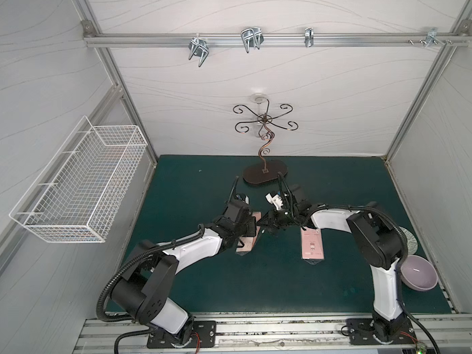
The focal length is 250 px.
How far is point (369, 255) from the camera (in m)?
0.556
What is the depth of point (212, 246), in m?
0.616
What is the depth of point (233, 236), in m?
0.690
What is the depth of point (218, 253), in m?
0.655
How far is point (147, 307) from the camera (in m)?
0.433
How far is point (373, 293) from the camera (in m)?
0.657
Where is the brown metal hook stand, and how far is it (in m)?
(261, 173), 1.159 m
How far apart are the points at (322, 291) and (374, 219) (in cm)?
36.7
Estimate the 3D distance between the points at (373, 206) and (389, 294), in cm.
22.5
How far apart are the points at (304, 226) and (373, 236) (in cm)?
24.6
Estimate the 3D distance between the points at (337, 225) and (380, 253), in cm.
13.0
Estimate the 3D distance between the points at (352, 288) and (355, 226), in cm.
40.3
